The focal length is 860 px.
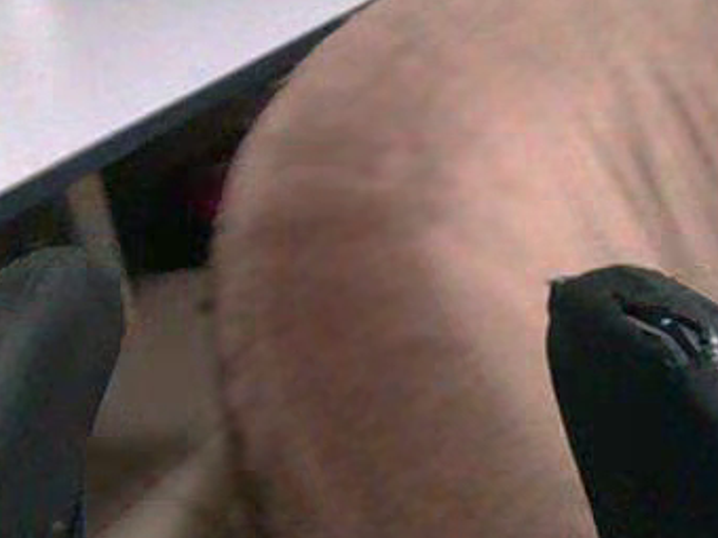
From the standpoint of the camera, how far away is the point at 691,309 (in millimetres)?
84

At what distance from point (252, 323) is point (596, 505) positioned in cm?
29.0

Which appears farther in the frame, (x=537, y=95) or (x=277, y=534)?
(x=537, y=95)

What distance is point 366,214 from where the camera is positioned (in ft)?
1.334

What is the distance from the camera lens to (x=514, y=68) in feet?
1.812

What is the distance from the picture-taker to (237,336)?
1.238 ft

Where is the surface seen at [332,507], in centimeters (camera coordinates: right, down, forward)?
(-1.0, 8.5, 31.2)

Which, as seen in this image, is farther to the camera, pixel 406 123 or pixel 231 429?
pixel 406 123

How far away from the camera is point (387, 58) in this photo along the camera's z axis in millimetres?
520

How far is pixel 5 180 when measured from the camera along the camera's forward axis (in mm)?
428

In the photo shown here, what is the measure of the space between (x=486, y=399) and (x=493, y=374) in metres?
0.014

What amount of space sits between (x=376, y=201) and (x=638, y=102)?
297 millimetres

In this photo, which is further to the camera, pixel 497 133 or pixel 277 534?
pixel 497 133

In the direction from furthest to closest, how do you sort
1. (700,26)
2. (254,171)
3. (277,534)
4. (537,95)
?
(700,26) → (537,95) → (254,171) → (277,534)

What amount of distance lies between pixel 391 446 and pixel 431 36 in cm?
30.8

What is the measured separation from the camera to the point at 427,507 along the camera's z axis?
30.3 centimetres

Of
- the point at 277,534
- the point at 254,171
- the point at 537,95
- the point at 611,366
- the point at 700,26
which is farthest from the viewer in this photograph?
the point at 700,26

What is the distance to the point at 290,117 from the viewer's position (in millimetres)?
477

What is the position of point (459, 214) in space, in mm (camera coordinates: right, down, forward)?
(48, -27, 431)

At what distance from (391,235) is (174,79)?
0.698ft

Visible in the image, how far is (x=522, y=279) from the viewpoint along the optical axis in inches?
17.41

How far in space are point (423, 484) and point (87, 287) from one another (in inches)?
9.29

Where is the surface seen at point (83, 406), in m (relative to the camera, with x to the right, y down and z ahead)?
(-0.028, 0.014, 0.087)
